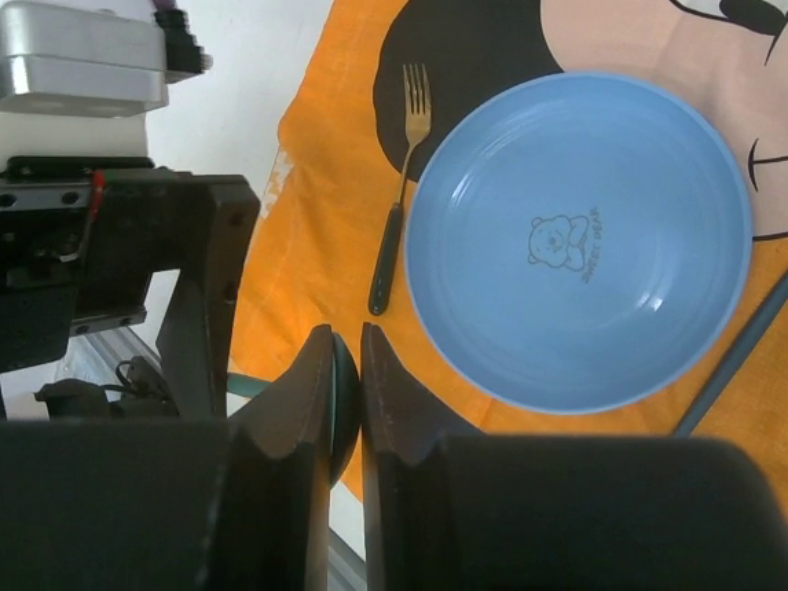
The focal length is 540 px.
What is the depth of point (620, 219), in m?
0.31
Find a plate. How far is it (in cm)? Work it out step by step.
Position in the image: (578, 248)
Opposite edges: (481, 386), (674, 97)
Span in the image = √((674 − 481)² + (386 − 97)²) = 348 px
Real span ≈ 19.3 cm
Distance from the camera = focal length × real span / span in the image = 540 × 19.3 / 348 = 29.9 cm
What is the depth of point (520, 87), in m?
0.33
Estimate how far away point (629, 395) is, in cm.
27.8
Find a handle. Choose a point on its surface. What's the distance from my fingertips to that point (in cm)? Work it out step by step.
Where the fingertips would meet: at (344, 331), depth ≈ 14.9 cm
Handle: at (382, 278), depth ≈ 41.5 cm
Ahead = object depth − fingertip depth = 41.5 − 14.9 = 26.6 cm
Right of the fingertips ≈ 2.7 cm
Down from the fingertips ≈ -1.0 cm
Total distance = √(ahead² + right² + down²) = √(26.6² + 2.7² + (-1.0)²) = 26.8 cm
